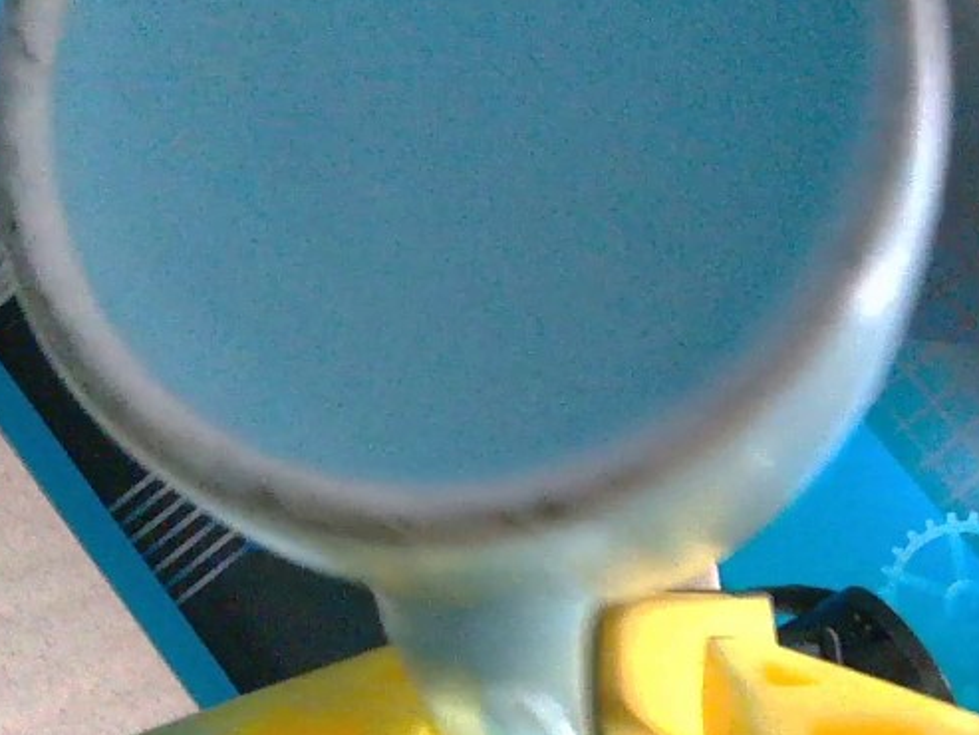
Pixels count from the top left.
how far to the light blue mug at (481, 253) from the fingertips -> Roughly 0.058 m.
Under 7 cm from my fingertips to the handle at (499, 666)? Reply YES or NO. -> YES
